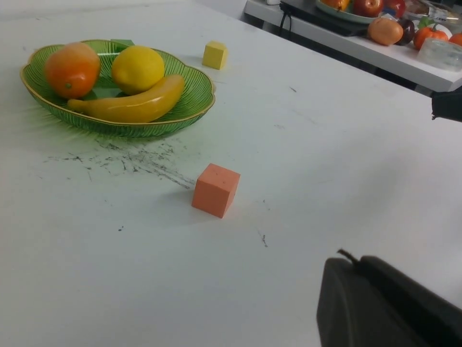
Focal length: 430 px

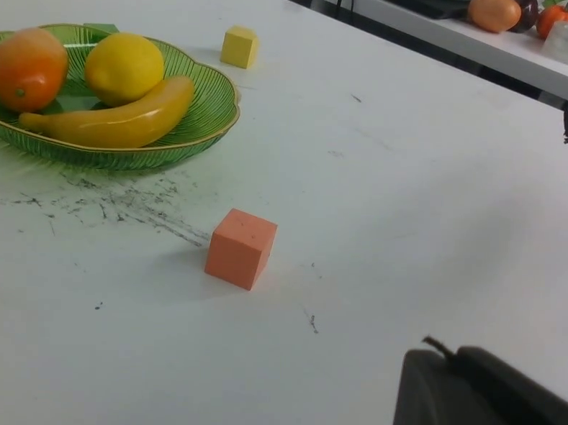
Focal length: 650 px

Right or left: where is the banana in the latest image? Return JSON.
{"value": "left"}
